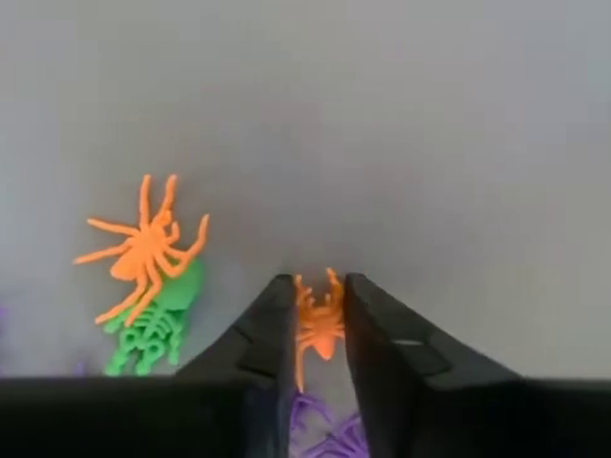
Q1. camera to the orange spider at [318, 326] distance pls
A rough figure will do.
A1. 12 cm

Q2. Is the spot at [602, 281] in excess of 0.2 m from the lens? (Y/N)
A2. N

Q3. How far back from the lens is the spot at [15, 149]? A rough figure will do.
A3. 10 cm

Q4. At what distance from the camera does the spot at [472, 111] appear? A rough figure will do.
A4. 11 cm

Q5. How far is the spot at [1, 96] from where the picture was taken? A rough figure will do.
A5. 10 cm

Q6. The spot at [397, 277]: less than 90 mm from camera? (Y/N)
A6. N

